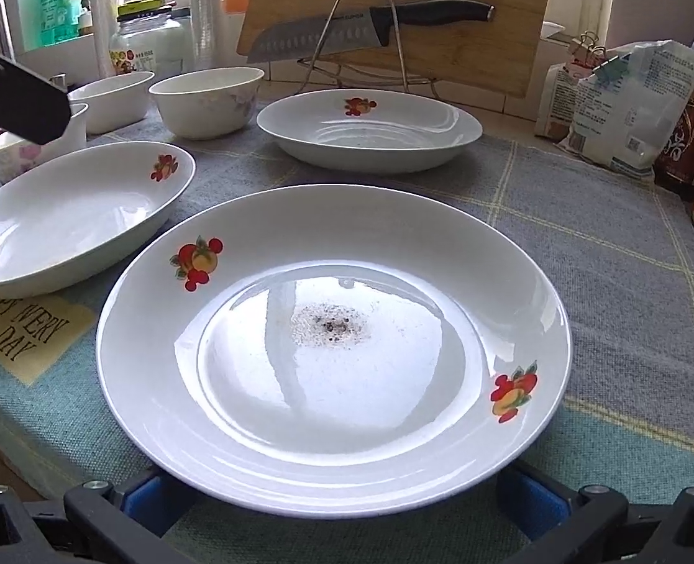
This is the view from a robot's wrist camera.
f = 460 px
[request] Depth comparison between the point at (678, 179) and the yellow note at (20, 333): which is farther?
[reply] the point at (678, 179)
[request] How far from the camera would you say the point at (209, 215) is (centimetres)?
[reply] roughly 22.1 cm
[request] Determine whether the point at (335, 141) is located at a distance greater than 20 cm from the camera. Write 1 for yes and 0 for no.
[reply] 1
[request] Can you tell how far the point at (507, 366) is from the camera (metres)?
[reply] roughly 0.169 m
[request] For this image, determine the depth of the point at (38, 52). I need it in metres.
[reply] roughly 0.741 m
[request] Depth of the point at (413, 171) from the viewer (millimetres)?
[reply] roughly 323 mm
